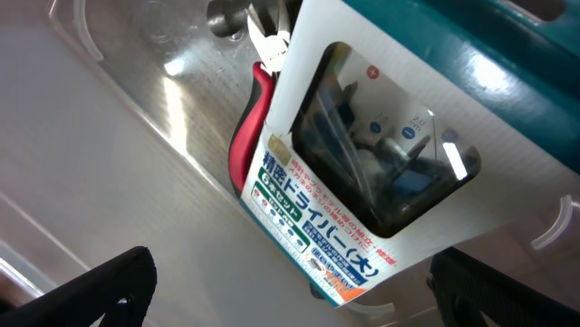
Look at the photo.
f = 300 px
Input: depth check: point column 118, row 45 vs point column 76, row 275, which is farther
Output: Point column 76, row 275.
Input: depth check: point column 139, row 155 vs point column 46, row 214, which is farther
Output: Point column 46, row 214.
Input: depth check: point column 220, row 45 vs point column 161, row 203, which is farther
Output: Point column 161, row 203.
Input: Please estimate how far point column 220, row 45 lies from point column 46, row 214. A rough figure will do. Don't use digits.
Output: Twenty-one centimetres.
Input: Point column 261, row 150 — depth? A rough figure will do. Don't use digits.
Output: Twelve centimetres.
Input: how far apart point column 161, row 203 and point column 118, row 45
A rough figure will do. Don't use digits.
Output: Ten centimetres.
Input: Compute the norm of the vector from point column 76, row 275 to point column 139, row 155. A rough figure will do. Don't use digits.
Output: Sixteen centimetres.
